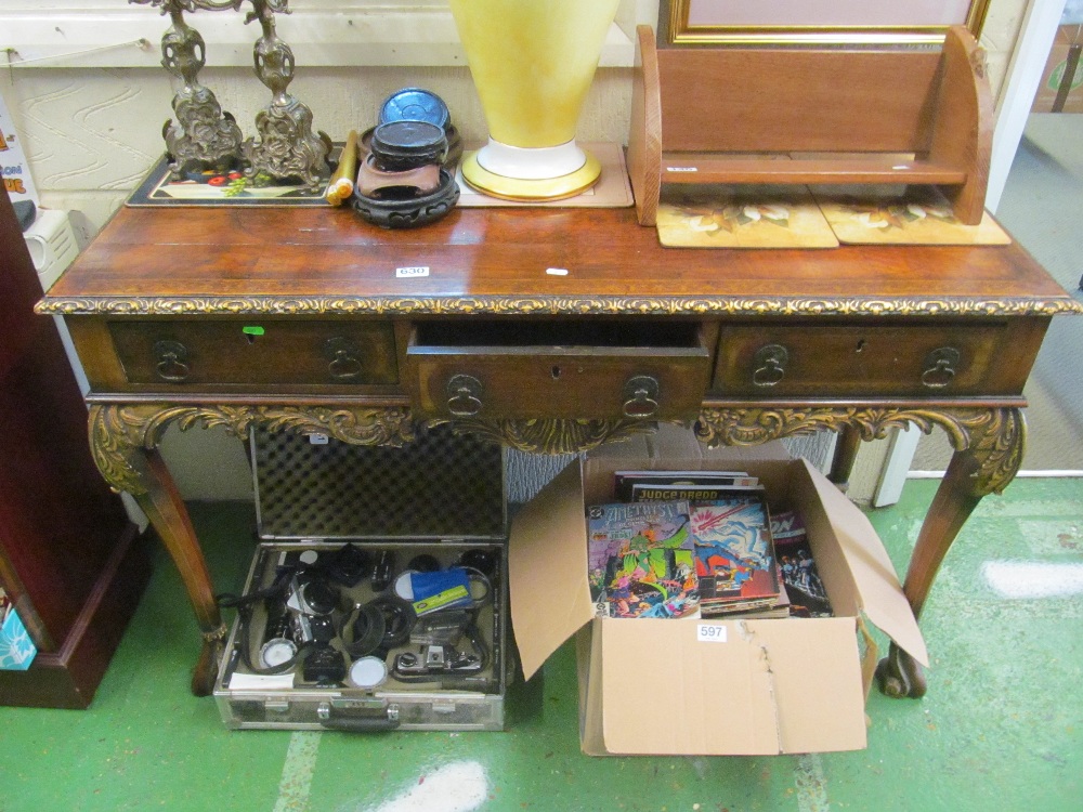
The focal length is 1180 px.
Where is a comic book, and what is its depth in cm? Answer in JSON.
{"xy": [677, 485], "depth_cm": 182.7}
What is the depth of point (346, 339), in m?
1.399
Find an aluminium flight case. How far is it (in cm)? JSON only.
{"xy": [355, 537], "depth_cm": 196.3}
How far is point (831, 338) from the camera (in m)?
1.393
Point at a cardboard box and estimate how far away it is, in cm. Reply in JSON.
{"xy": [697, 653], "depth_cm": 155.3}
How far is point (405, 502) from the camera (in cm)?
196.4
